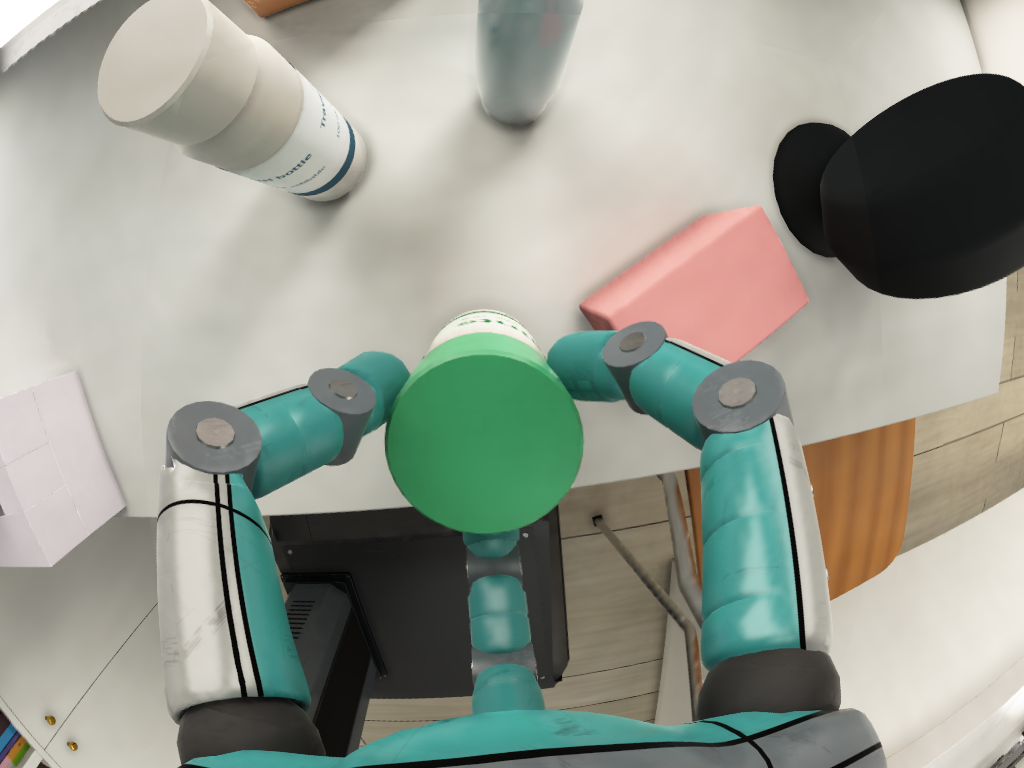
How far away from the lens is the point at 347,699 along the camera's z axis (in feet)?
1.96

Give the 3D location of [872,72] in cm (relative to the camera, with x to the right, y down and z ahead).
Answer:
(24.2, -20.9, 20.2)

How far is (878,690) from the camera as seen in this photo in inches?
21.71

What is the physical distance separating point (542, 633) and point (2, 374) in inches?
33.63

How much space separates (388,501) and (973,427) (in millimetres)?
1802

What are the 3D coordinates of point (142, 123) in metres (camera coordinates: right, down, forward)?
(-0.084, -0.059, 0.073)

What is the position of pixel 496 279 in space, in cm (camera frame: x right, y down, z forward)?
(-0.8, -5.1, 22.8)

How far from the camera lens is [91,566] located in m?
0.63

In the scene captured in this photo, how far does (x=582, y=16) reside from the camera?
0.639 feet

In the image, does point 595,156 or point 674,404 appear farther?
point 595,156

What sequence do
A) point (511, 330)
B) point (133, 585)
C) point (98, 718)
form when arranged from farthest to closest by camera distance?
point (133, 585)
point (98, 718)
point (511, 330)

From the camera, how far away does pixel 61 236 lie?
0.657 feet

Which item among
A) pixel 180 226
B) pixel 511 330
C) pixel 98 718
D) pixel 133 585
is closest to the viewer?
pixel 511 330

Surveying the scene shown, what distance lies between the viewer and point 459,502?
0.12 m

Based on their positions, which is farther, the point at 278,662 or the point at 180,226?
the point at 180,226

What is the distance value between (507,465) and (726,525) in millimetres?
62

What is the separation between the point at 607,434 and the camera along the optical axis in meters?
0.25

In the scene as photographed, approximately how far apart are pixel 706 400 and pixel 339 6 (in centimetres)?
26.4

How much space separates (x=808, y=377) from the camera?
0.819 feet

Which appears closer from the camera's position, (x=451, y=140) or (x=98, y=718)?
(x=451, y=140)

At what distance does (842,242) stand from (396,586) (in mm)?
775

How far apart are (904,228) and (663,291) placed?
10.0 centimetres

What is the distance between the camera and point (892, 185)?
0.12 metres
